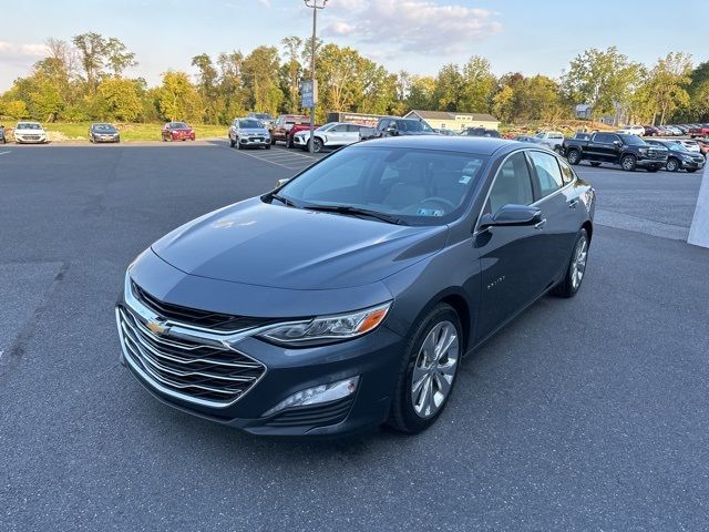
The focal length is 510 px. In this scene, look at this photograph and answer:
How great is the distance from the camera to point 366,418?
8.28 feet

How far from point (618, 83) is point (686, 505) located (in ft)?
267

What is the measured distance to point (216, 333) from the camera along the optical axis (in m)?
2.35

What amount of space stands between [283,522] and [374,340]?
908 mm

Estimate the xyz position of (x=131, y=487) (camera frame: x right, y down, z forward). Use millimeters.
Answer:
(-1080, 1069, 2455)

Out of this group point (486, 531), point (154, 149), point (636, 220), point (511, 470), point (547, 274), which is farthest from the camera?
point (154, 149)

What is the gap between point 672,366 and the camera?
3.96 m

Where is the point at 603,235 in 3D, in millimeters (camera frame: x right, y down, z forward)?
(4335, -531, 8844)

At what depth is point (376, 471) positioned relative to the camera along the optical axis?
2.62 metres

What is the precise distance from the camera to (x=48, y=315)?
4434mm

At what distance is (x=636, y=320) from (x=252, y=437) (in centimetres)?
394

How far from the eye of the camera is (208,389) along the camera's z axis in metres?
2.46

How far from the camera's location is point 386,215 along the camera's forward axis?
3.39m

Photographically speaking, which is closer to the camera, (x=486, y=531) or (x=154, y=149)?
(x=486, y=531)

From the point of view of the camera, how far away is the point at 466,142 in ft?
13.5

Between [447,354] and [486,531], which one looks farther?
[447,354]

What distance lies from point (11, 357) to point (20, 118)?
80052 millimetres

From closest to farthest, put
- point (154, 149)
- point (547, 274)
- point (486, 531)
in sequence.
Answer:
1. point (486, 531)
2. point (547, 274)
3. point (154, 149)

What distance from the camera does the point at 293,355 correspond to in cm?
232

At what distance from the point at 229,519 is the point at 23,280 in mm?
4360

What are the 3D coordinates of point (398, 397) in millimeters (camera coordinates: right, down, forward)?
(229, 686, 2650)

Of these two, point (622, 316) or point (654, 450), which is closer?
point (654, 450)

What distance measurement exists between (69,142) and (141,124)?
124 ft
